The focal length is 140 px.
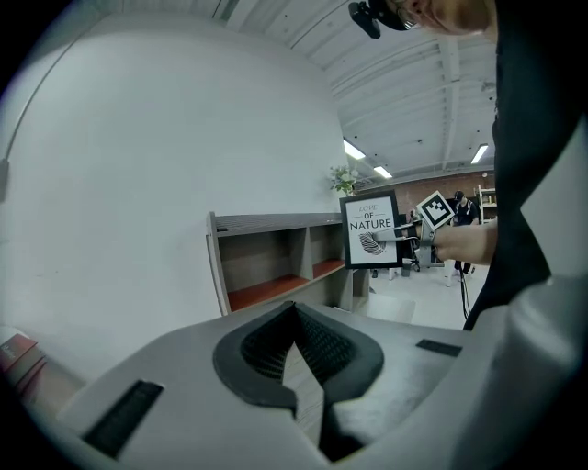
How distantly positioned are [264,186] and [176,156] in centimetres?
32.8

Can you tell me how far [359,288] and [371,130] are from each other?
2.81 m

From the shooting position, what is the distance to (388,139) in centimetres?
220.6

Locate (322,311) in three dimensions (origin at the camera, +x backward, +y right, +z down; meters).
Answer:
(-0.092, 0.020, 0.056)

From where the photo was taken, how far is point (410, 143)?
2.19m

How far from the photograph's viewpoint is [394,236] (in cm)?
28.9

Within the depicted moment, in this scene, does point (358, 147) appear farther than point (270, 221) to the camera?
Yes

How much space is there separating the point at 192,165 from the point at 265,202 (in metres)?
0.29

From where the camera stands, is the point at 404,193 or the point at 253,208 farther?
the point at 404,193

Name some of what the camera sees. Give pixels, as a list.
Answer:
- shelf [265,225]

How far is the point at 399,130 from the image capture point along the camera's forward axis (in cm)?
189.7

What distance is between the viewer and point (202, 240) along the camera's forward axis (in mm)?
388

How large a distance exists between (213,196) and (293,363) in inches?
27.16

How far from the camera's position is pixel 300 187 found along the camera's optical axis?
0.65 m

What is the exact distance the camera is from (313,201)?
0.71 meters

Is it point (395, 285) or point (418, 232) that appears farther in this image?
point (395, 285)

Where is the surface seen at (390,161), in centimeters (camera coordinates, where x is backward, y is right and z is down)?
(-306.7, 259.7, -201.6)

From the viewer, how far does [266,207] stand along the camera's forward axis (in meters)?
0.54
